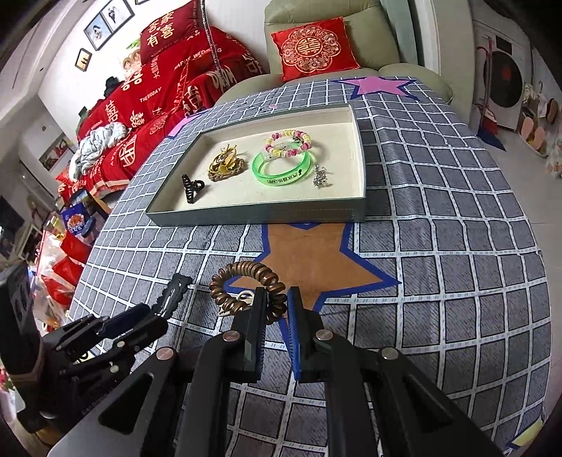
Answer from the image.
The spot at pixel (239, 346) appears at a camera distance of 7.2 centimeters.
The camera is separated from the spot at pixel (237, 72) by 108.6 centimeters.
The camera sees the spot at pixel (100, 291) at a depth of 27.6 centimeters.
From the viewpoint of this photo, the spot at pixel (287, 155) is 25.0 centimeters away.
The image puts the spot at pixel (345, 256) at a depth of 18.6 centimeters.
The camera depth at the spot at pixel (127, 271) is 27.5 centimeters.
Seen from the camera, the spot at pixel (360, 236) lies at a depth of 19.1 centimeters.
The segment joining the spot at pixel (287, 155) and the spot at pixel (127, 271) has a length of 28.7 centimeters.
